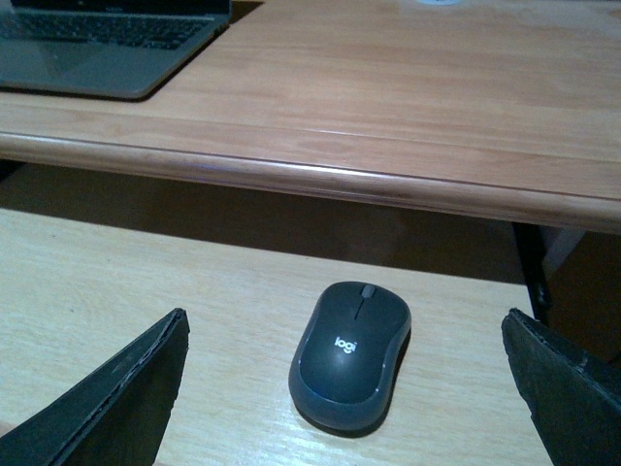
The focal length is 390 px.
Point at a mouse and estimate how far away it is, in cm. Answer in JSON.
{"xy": [347, 356], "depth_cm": 20.3}
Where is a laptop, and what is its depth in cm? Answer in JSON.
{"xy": [109, 49], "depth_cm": 37.5}
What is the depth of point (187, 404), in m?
0.217
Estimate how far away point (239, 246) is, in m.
0.311
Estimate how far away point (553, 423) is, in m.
0.083
